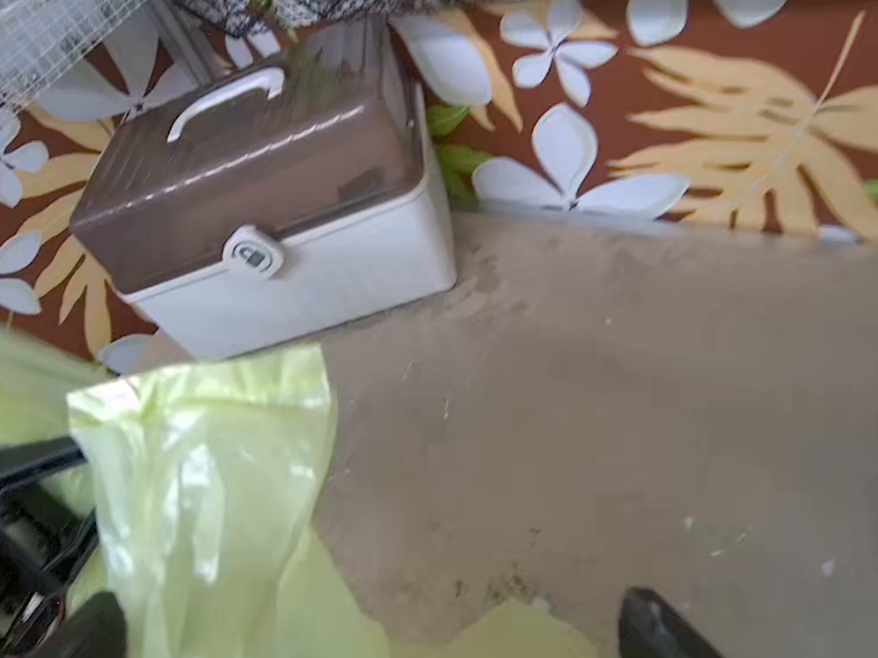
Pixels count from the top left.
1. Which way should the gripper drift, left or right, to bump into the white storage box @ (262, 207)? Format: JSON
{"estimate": "left"}
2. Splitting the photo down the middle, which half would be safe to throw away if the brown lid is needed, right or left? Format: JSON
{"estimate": "right"}
